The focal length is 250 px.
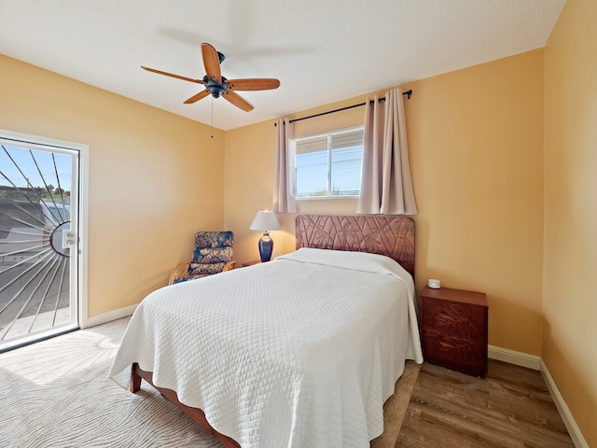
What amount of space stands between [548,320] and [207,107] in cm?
432

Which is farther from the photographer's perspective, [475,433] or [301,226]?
[301,226]

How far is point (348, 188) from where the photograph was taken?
3.24 m

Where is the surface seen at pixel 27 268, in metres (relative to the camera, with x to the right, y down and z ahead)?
(-2.82, 0.46, 2.63)

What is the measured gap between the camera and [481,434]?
1553mm

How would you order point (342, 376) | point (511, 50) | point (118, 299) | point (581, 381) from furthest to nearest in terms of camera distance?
point (118, 299)
point (511, 50)
point (581, 381)
point (342, 376)

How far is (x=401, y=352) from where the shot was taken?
1998 millimetres

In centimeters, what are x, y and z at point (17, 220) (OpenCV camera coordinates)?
(-285, -3, 256)

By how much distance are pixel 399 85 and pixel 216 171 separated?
3082mm

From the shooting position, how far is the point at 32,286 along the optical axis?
105 inches

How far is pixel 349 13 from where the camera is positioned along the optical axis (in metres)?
1.84

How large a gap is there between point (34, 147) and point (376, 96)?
3.69m

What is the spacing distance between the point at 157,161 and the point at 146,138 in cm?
31

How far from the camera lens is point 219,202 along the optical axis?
4500 mm

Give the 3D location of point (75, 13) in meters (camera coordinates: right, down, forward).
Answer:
(-1.64, -1.54, 1.85)

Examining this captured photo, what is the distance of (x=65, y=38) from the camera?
2.11 m

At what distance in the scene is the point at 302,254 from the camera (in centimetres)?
302

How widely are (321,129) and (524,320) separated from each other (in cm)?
299

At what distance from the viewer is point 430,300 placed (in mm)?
2252

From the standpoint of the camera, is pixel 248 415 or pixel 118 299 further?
pixel 118 299

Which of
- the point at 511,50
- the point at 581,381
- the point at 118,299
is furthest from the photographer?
the point at 118,299

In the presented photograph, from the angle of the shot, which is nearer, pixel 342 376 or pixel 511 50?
pixel 342 376

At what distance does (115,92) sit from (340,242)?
331cm
